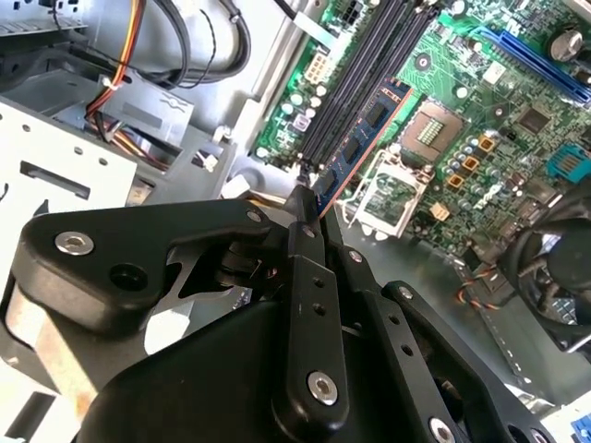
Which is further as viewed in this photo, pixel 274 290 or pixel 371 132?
pixel 371 132

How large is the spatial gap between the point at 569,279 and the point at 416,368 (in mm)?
226

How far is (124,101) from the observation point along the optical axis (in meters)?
0.24

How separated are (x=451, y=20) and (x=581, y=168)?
152 millimetres

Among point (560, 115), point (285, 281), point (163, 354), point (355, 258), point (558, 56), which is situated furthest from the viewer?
point (560, 115)

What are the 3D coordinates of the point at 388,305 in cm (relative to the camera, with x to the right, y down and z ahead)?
(2.5, 2.2, 9.6)

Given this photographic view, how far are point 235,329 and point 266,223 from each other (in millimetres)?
42

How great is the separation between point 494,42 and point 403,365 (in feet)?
0.87

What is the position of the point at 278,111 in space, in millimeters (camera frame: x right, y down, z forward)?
(-13, -85, 284)

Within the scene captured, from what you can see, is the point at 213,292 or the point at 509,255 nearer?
the point at 213,292

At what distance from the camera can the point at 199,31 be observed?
10.27 inches

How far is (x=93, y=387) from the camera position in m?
0.06

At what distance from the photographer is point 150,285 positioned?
70 millimetres

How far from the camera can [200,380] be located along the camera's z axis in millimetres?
61

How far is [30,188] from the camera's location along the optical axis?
6.21 inches

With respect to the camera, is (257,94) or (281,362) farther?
(257,94)

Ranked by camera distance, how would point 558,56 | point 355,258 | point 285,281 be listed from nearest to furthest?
1. point 285,281
2. point 355,258
3. point 558,56

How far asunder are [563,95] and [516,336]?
0.19 metres

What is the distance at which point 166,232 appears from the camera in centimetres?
8.5

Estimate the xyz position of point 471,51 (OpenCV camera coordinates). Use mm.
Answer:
(127, -122, 261)

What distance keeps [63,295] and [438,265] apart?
329 mm

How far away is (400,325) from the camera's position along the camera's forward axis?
0.291ft

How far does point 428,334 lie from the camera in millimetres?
102
